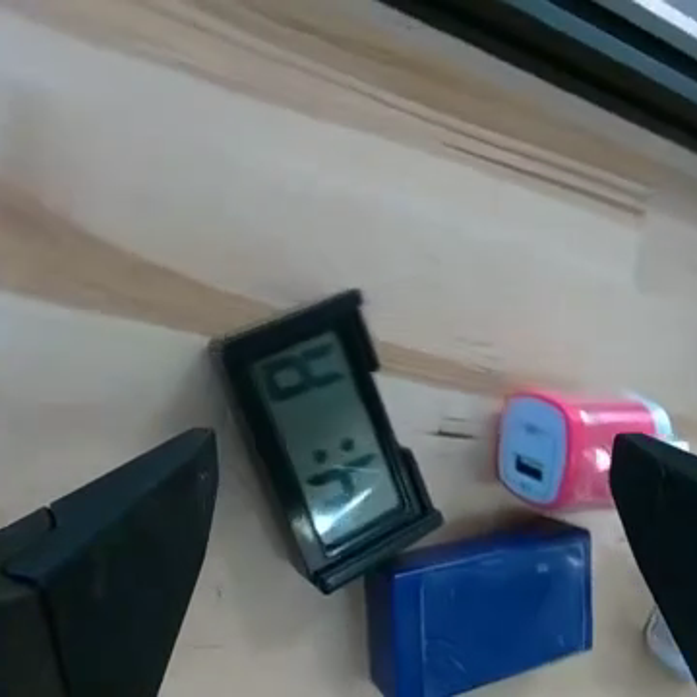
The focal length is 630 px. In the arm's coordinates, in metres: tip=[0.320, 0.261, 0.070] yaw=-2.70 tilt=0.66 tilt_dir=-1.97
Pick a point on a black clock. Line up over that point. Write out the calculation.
Black clock: at (324, 436)
Where the gripper would land: (311, 447)
Offset right in the picture: about 0.004 m
Offset up in the picture: about 0.003 m
Picture right, in the arm's axes = (cos(yaw), sin(yaw)) = (cos(-2.70), sin(-2.70)) = (-0.904, -0.427)
Picture up, in the arm's axes = (-sin(yaw), cos(yaw)) = (0.427, -0.904)
Move = offset right * picture right + offset up * picture up = 0.004 * (-0.904, -0.427) + 0.003 * (0.427, -0.904) = (-0.002, -0.004) m
Target = tip + move = (0.320, 0.261) + (-0.002, -0.004) = (0.318, 0.257) m
Distance to move = sqrt((-0.002)^2 + (-0.004)^2) = 0.004 m
Already lined up (within 0.02 m)? 0.004 < 0.02, so yes
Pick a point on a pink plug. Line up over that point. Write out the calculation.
Pink plug: at (564, 444)
Where the gripper would land: (311, 447)
Offset right in the picture: about 0.060 m
Offset up in the picture: about 0.000 m
Picture right, in the arm's axes = (cos(yaw), sin(yaw)) = (cos(-2.70), sin(-2.70)) = (-0.904, -0.427)
Picture up, in the arm's axes = (-sin(yaw), cos(yaw)) = (0.427, -0.904)
Move = offset right * picture right + offset up * picture up = 0.060 * (-0.904, -0.427) + 0.000 * (0.427, -0.904) = (-0.054, -0.026) m
Target = tip + move = (0.320, 0.261) + (-0.054, -0.026) = (0.266, 0.235) m
Distance to move = sqrt((-0.054)^2 + (-0.026)^2) = 0.060 m
Already lined up (within 0.02 m)? 0.060 >= 0.02, so no
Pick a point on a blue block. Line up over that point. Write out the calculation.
Blue block: at (481, 608)
Where the gripper would land: (311, 447)
Offset right in the picture: about 0.045 m
Offset up in the picture: about -0.041 m
Picture right, in the arm's axes = (cos(yaw), sin(yaw)) = (cos(-2.70), sin(-2.70)) = (-0.904, -0.427)
Picture up, in the arm's axes = (-sin(yaw), cos(yaw)) = (0.427, -0.904)
Move = offset right * picture right + offset up * picture up = 0.045 * (-0.904, -0.427) + (-0.041) * (0.427, -0.904) = (-0.058, 0.018) m
Target = tip + move = (0.320, 0.261) + (-0.058, 0.018) = (0.262, 0.279) m
Distance to move = sqrt((-0.058)^2 + 0.018^2) = 0.061 m
Already lined up (within 0.02 m)? 0.061 >= 0.02, so no
